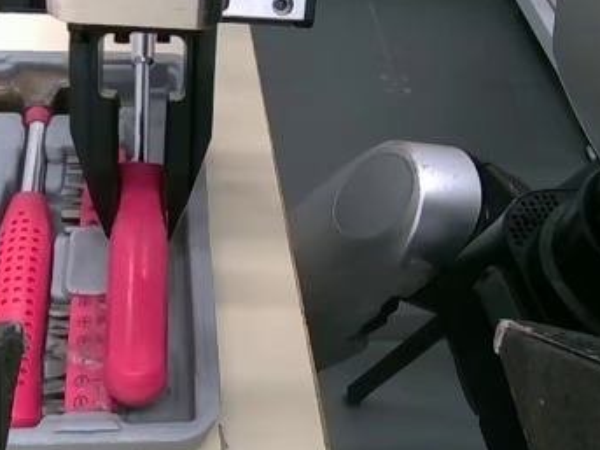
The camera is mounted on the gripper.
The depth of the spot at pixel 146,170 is 250 mm.
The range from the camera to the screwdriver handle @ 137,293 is 221 mm.
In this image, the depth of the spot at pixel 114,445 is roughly 202 mm.
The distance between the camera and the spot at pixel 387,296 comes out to 412 mm.
